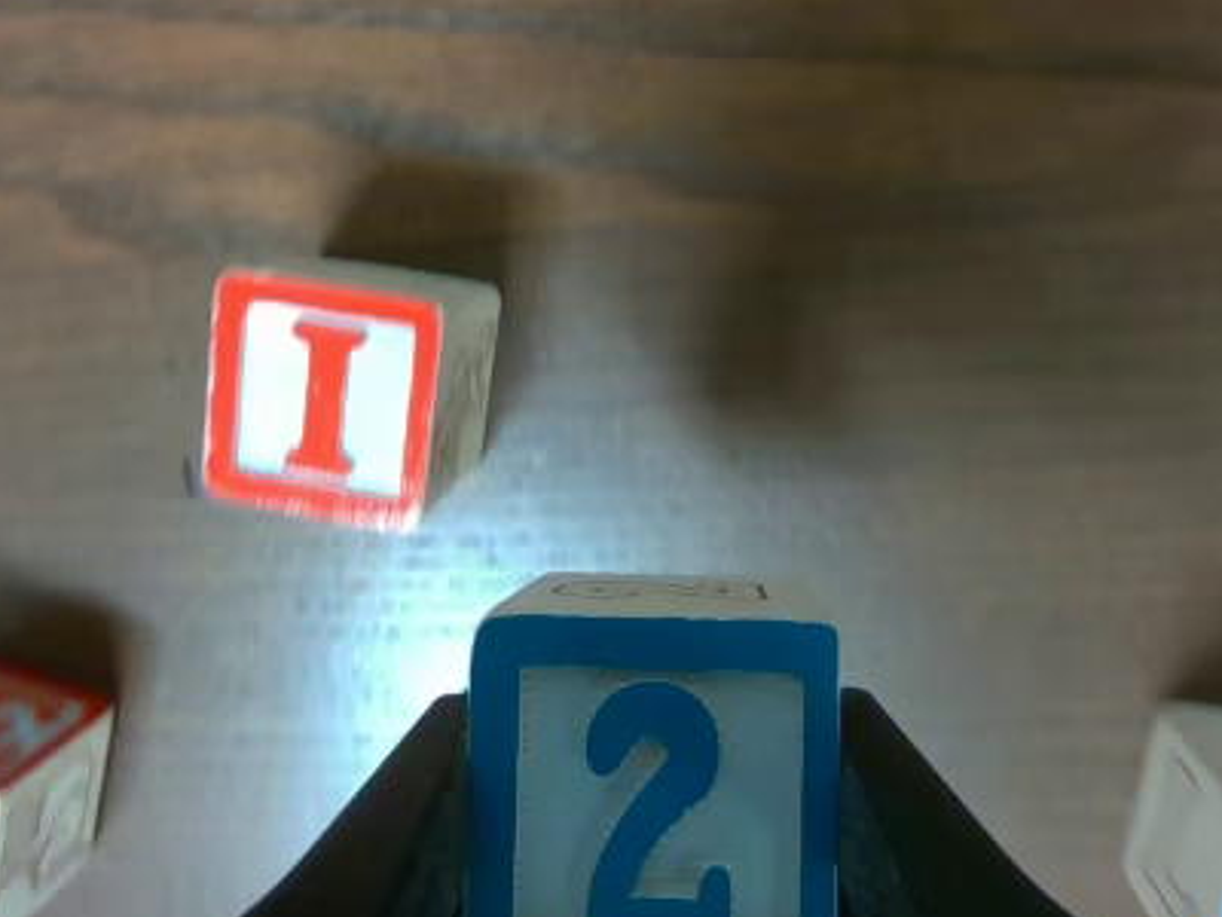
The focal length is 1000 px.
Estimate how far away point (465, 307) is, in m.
0.135
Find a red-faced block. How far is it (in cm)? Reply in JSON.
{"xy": [349, 340], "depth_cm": 12.3}
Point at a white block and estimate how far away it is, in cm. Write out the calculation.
Position in the image: (655, 713)
Edge pixels: (472, 766), (836, 776)
Span in the image = sqrt((836 - 472)^2 + (776 - 766)^2) = 364 px
Physical span: about 2.9 cm
Distance = focal length * physical span / span in the image = 1000 * 2.9 / 364 = 8.0 cm
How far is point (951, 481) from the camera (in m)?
0.149
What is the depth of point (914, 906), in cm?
6.1
